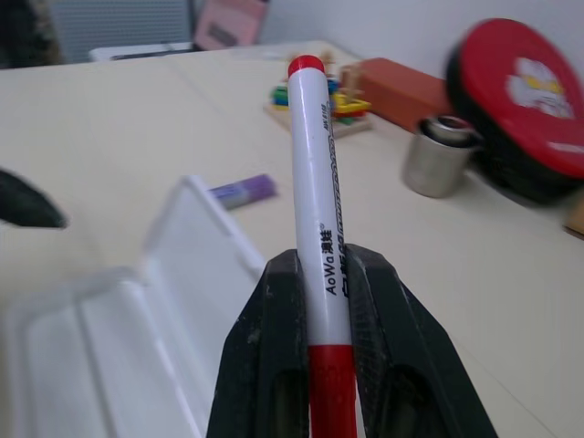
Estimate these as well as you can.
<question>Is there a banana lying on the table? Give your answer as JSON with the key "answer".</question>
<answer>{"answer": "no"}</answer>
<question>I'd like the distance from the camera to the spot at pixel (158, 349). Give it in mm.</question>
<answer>242 mm.</answer>
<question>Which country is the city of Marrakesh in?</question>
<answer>Morocco</answer>
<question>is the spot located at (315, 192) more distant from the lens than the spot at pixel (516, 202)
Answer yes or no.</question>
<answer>No.</answer>
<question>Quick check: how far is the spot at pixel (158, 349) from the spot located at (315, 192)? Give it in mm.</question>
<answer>194 mm.</answer>
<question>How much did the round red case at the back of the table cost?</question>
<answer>The photo can't tell me what that case cost.</answer>
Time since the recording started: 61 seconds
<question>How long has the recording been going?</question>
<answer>The recording has been going for 61 seconds.</answer>
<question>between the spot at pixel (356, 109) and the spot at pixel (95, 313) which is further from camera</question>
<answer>The spot at pixel (356, 109).</answer>
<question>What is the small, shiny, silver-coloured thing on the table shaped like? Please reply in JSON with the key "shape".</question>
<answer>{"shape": "cylinder"}</answer>
